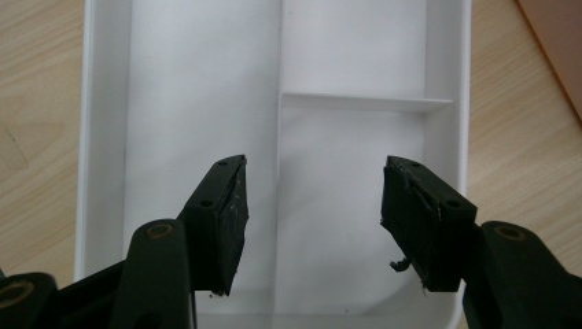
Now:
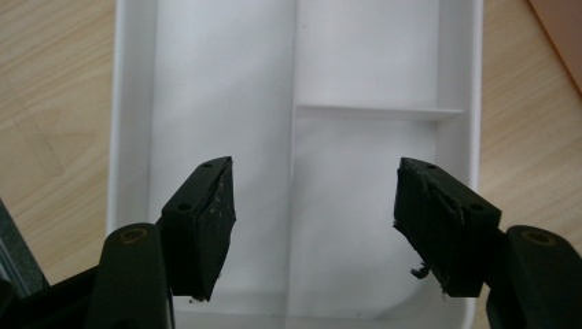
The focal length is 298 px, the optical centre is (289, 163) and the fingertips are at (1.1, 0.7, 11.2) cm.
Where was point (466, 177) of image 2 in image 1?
[455, 169]
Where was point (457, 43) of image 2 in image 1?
[446, 32]
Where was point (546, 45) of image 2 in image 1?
[530, 38]
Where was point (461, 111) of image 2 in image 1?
[450, 101]
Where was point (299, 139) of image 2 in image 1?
[285, 133]
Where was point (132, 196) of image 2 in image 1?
[105, 193]
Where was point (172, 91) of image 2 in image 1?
[149, 81]
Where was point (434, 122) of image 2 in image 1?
[423, 113]
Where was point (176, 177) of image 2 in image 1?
[155, 173]
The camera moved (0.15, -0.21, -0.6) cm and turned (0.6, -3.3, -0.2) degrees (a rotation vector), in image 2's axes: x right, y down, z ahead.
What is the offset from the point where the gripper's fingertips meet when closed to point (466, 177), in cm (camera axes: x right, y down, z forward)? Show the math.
In image 1: (455, 169)
Lens distortion: small, but the shift is too small to rely on once the turn is undone
Estimated depth ≈ 13.1 cm
Right of the camera = (x - centre x) * depth / focal length = (466 - 289) * 13.1 / 298 = 7.8 cm
Down from the camera = (y - centre y) * depth / focal length = (177 - 163) * 13.1 / 298 = 0.6 cm
Offset = (right, down, depth) - fingertips = (7.8, 0.6, 13.1) - (1.1, 0.7, 11.2) = (6.7, -0.1, 1.9) cm
If I closed now, would that point be between the fingertips? no
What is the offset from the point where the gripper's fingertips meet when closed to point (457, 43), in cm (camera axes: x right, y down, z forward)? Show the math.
In image 1: (446, 32)
Lens distortion: small
Corrected for the turn = (446, 32) rotated by (-0.6, 3.3, 0.2) degrees = (468, 32)
Shift in x = 468 - 457 = 11 px
Pixels from centre = 468 - 289 = 179 px
Depth = (focal length * move right - pixels from centre * move ahead) / shift = (298 * 0.15 - 179 * (-0.6)) / 11 = (44.7 - (-107.4)) / 11 = 152.1 / 11 = 13.8 cm
Right of the camera ≈ 7.9 cm
Down from the camera ≈ -5.7 cm
Offset = (right, down, depth) - fingertips = (7.9, -5.7, 13.8) - (1.1, 0.7, 11.2) = (6.8, -6.4, 2.6) cm
If I closed now, would that point be between the fingertips? no
